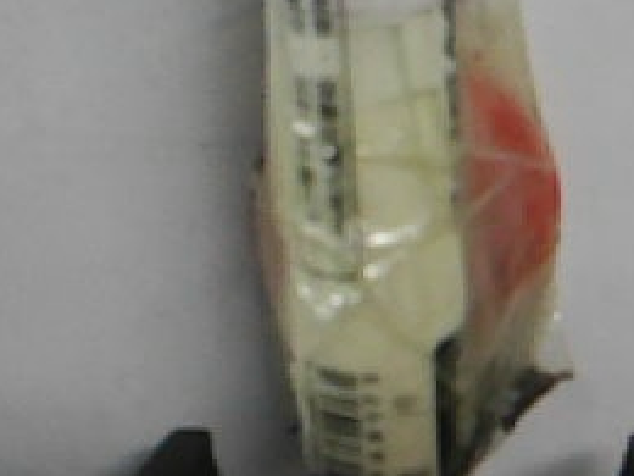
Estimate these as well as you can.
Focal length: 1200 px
What depth does the camera see the spot at (108,159) at?
A: 120 millimetres B: 58 millimetres
A
Estimate how far from the lens the spot at (330,174) is.
A: 152 millimetres B: 61 millimetres C: 39 millimetres D: 96 millimetres
D
i need the depth for the spot at (520,296)
A: 215 millimetres B: 113 millimetres
B
The spot at (108,159) and the spot at (330,174): distance?
A: 149 millimetres B: 32 millimetres C: 69 millimetres D: 15 millimetres
B
Where along the depth axis is the spot at (313,162), counting from the camera?
A: 386 millimetres B: 97 millimetres C: 772 millimetres D: 193 millimetres
B
i need the depth for the spot at (128,235)
A: 123 millimetres B: 74 millimetres
A
Quick one: depth of the spot at (67,115)?
A: 403 millimetres B: 745 millimetres C: 218 millimetres D: 118 millimetres
D
